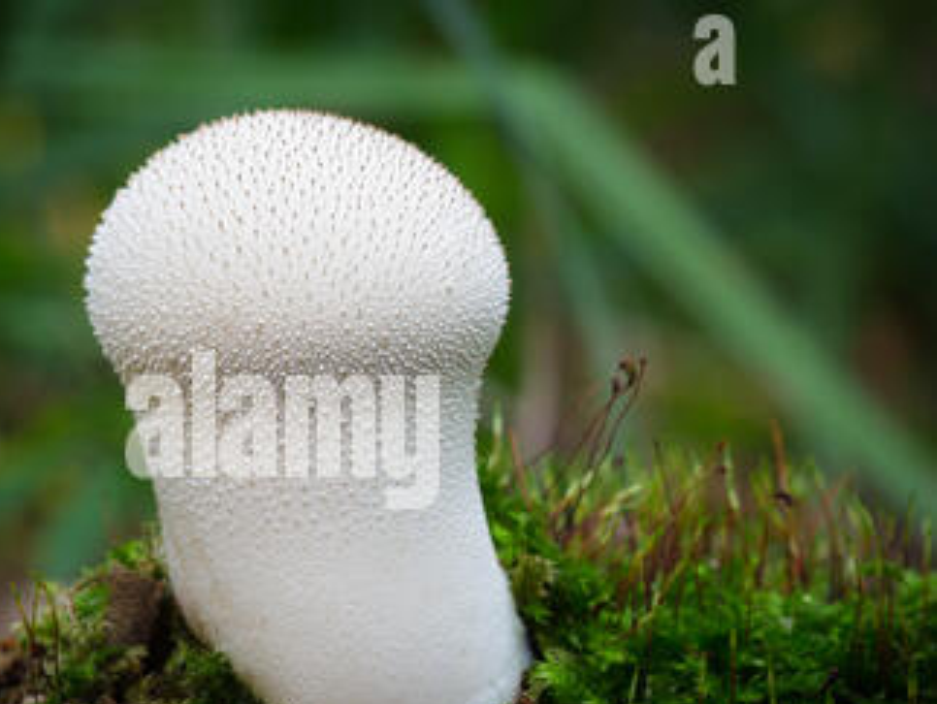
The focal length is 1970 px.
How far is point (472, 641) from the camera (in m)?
0.201
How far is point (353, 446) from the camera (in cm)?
19.5
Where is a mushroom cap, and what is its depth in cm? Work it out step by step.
Position in the image: (295, 254)
Edge pixels: (91, 248), (504, 263)
Size in pixels = √((504 − 91)² + (263 − 248)²) = 413 px
True size ≈ 4.0 cm
Depth = focal length × true size / size in pixels = 1970 × 4.0 / 413 = 19.1 cm
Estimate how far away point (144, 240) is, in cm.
19.3
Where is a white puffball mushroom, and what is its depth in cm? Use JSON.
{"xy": [339, 309], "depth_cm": 18.9}
